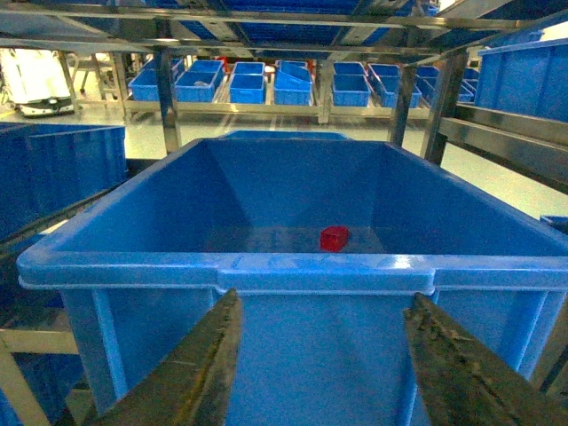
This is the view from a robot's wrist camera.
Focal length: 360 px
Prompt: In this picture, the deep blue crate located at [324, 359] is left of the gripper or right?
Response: Looks like right.

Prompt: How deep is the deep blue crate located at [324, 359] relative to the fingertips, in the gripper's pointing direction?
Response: 74 millimetres forward.

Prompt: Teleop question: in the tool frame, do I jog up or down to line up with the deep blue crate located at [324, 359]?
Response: Go down.

